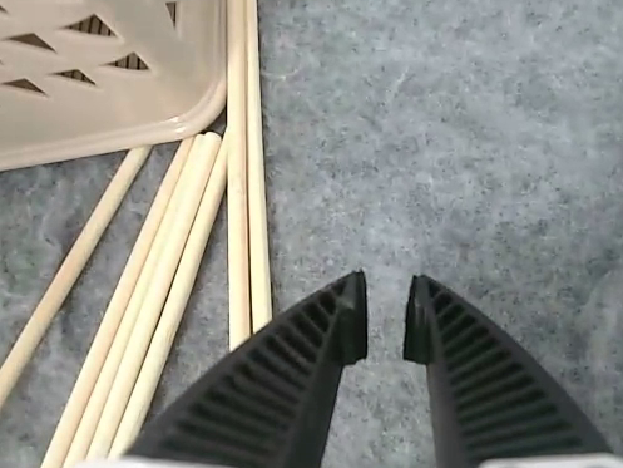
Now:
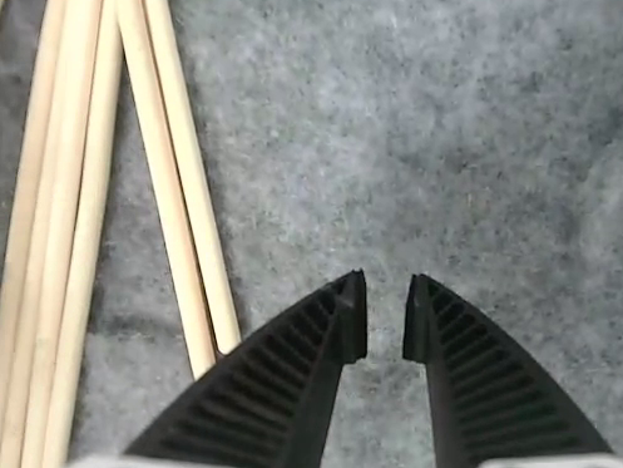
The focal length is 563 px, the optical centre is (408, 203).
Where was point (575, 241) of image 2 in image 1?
[583, 357]
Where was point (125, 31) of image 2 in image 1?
[230, 179]
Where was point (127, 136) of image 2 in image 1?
[212, 261]
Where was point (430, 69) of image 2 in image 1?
[458, 216]
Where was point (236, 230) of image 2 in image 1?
hidden
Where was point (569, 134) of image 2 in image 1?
[572, 269]
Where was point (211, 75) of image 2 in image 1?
[286, 217]
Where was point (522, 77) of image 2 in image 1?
[531, 223]
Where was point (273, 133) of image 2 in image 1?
[329, 262]
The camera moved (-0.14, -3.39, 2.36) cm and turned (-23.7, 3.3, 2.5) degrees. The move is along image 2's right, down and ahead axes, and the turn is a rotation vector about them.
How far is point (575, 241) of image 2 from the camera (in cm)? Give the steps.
Same point in image 1: (583, 357)
Lens distortion: small
Corrected for the turn = (583, 357) rotated by (23.7, -3.3, -2.5) degrees = (545, 113)
Disparity in y = 113 − 241 = -128 px
Pixels from centre = 113 − 203 = -90 px
Depth = (focal length × move down − pixels from centre × move ahead) / disparity = (563 × (-3.39) − (-90) × 2.36) / (-128) = (-1908.57 − (-212.4)) / (-128) = -1696.17 / (-128) = 13.3 cm
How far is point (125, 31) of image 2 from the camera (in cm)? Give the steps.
Same point in image 1: (230, 179)
Lens distortion: small
Corrected for the turn = (230, 179) rotated by (23.7, -3.3, -2.5) degrees = (165, -67)
Disparity in y = -67 − 31 = -98 px
Pixels from centre = -67 − 203 = -270 px
Depth = (focal length × move down − pixels from centre × move ahead) / disparity = (563 × (-3.39) − (-270) × 2.36) / (-98) = (-1908.57 − (-637.2)) / (-98) = -1271.37 / (-98) = 13.0 cm
